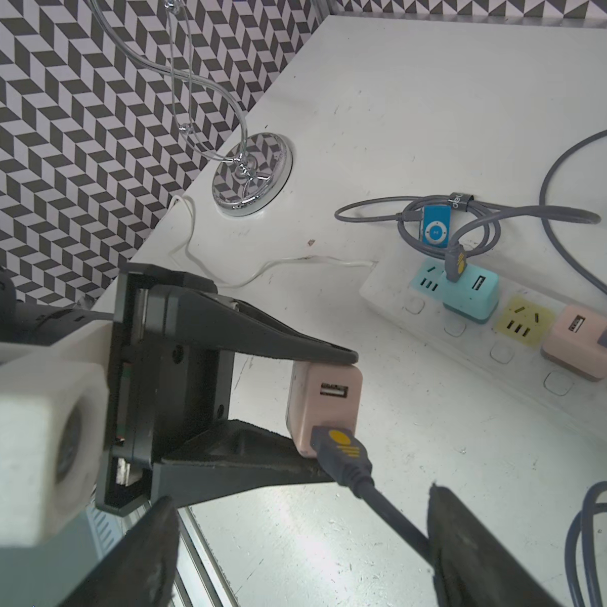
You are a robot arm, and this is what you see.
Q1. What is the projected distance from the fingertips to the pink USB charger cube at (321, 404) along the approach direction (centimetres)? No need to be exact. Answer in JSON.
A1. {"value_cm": 5}

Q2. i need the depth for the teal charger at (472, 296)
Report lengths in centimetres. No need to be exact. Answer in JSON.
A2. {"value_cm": 29}

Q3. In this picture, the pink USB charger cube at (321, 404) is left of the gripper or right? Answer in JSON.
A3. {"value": "right"}

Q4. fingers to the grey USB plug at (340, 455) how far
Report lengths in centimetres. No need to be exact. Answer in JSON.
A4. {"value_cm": 3}

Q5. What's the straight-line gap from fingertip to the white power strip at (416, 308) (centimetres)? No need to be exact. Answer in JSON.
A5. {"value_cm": 28}

